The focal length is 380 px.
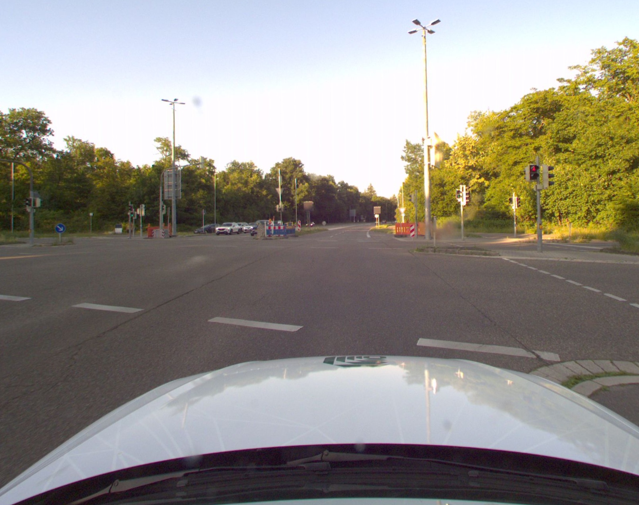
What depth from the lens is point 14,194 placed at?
2338 inches

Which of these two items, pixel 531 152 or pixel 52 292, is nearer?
pixel 52 292

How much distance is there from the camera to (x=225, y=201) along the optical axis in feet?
265

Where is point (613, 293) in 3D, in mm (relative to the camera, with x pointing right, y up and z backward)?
(5284, -726, -6581)

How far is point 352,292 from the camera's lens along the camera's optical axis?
7598mm

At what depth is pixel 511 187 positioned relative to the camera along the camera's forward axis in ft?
122

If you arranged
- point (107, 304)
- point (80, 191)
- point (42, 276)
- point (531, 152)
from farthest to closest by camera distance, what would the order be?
point (80, 191), point (531, 152), point (42, 276), point (107, 304)

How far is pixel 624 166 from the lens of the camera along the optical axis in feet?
92.4

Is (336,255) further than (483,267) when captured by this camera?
Yes

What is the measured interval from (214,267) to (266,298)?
5.18 metres

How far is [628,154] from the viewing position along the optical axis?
27.4 meters

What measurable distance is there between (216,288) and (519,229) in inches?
1277

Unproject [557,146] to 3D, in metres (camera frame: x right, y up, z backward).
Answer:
(24.65, 10.67, -36.73)

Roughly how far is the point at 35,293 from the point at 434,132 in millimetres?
21589

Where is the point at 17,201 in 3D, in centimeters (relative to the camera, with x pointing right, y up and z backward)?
(-4170, 737, -5680)

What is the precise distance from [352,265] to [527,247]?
30.7 ft

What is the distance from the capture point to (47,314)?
6.73 metres

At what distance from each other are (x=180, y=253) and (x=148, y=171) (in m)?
56.6

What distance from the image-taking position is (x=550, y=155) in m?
34.0

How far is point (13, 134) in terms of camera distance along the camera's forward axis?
2327 inches

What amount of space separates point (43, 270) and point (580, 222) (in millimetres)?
36932

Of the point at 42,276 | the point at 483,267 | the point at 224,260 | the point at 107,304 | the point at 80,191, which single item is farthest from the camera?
the point at 80,191

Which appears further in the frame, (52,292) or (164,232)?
(164,232)
